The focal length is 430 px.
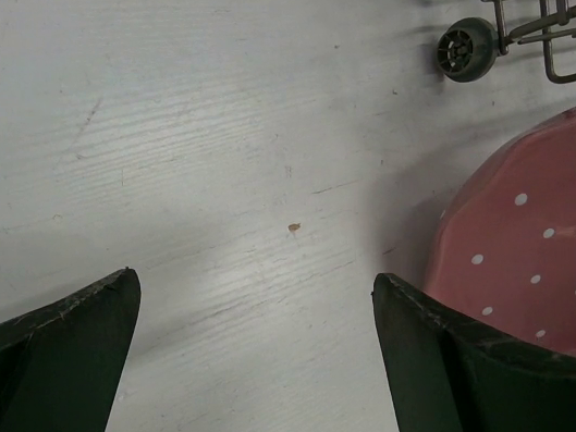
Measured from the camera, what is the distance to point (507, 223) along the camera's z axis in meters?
0.228

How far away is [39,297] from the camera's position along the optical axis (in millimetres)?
161

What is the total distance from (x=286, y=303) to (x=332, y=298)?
0.096 feet

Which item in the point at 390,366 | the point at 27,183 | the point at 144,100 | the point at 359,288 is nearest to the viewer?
the point at 390,366

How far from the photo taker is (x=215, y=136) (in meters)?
0.199

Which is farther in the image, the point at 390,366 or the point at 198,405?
the point at 198,405

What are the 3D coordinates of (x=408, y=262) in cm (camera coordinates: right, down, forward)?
(7.4, 2.9, 26.5)

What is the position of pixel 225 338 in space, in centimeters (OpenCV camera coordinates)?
(-3.0, 5.9, 20.1)

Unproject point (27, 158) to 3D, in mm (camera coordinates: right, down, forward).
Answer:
(-100, -22, 159)

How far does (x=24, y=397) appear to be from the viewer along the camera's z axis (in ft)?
0.260

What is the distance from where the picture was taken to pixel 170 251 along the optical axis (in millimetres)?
188

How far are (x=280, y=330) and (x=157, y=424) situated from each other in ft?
0.237

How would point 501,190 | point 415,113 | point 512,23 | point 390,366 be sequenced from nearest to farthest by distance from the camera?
point 390,366 → point 501,190 → point 415,113 → point 512,23

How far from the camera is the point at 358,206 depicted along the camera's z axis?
0.244 metres

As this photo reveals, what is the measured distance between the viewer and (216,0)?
0.200 meters

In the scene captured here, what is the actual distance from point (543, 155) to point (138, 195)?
7.45 inches

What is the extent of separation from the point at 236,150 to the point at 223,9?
0.216 ft

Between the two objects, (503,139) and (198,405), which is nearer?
(198,405)

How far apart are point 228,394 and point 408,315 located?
125mm

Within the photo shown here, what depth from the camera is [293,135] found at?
0.221m

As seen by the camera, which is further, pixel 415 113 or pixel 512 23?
pixel 512 23

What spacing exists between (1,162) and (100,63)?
0.181 ft

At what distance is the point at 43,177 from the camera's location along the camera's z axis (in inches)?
6.37
